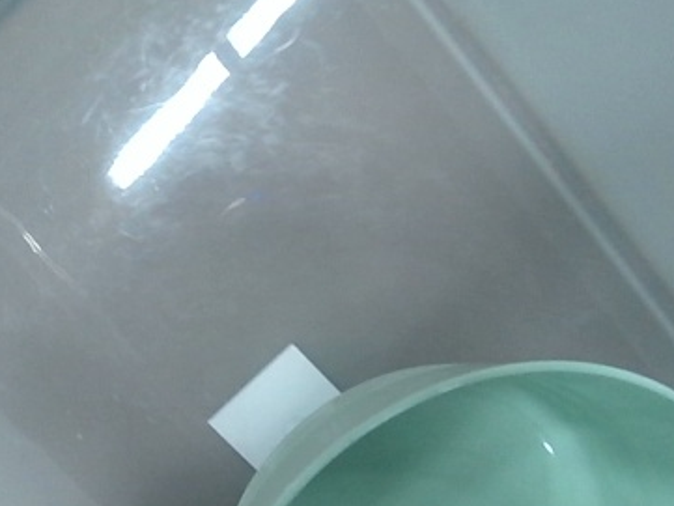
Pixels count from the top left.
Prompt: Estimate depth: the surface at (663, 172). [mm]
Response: around 215 millimetres

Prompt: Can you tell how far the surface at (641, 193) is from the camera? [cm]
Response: around 21.5 centimetres

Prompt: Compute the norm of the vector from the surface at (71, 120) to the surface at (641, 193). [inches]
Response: around 6.3 inches

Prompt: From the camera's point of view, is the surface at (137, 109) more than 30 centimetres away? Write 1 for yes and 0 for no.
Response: 0

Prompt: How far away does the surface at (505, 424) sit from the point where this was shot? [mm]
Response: around 201 millimetres

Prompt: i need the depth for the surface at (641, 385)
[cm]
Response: around 15.3 centimetres

